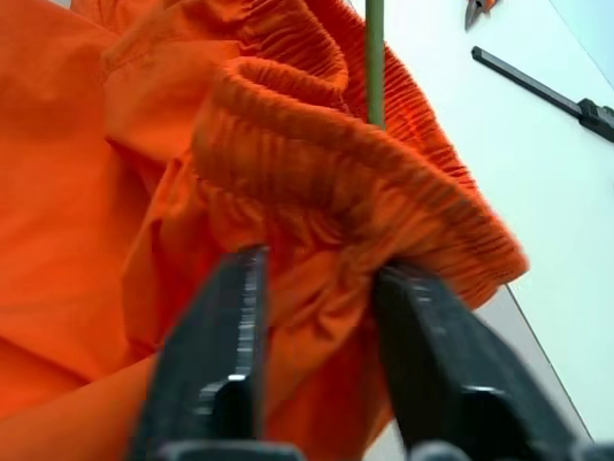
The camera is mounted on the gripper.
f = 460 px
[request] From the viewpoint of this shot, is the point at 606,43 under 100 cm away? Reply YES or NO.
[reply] YES
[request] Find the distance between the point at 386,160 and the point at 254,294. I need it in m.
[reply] approximately 0.034 m
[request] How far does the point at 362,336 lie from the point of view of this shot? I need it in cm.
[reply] approximately 9.8 cm
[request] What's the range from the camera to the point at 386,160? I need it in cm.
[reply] approximately 8.4 cm
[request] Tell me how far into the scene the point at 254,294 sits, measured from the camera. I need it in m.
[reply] approximately 0.077 m
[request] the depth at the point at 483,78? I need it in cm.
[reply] approximately 45.5 cm
